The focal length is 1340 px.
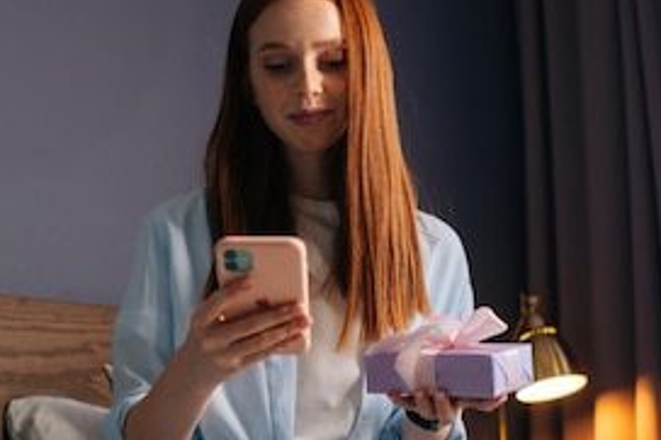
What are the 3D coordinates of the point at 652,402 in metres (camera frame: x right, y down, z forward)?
(0.68, 0.39, 2.88)

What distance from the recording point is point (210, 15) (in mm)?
2840

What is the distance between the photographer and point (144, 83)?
269cm

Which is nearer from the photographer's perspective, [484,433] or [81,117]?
[81,117]

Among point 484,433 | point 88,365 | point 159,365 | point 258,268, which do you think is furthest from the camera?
point 484,433

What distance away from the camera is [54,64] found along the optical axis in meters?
2.55

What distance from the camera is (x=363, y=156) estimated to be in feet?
5.79

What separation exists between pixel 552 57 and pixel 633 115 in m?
0.31

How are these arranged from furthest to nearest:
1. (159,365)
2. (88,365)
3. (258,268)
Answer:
(88,365), (159,365), (258,268)

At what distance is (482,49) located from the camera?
3402 millimetres

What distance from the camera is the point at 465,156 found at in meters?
3.30

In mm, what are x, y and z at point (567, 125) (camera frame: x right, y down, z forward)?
(556, -222, 3198)

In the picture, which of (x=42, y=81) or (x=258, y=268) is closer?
(x=258, y=268)

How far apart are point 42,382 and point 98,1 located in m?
0.80

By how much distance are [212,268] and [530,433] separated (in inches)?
63.8

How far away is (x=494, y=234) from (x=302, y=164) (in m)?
1.52

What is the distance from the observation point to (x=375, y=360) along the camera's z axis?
5.01 ft

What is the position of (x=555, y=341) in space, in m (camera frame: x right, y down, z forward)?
(0.45, 0.24, 2.72)

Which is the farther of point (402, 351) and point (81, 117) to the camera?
point (81, 117)

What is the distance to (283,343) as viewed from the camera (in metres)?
1.40

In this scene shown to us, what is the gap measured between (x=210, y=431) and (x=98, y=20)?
1286mm

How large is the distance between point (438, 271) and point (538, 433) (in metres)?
1.34

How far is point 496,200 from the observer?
3337 mm
